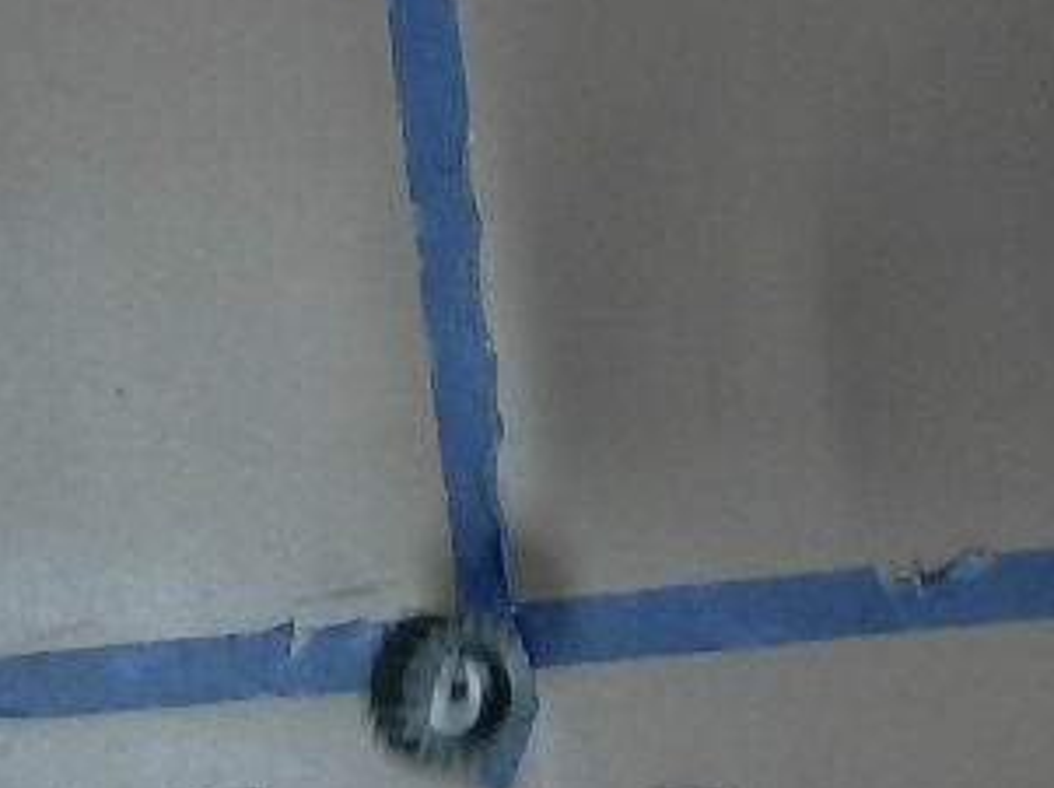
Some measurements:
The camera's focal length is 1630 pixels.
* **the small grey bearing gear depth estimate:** 24.0 cm
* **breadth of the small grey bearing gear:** 2.4 cm
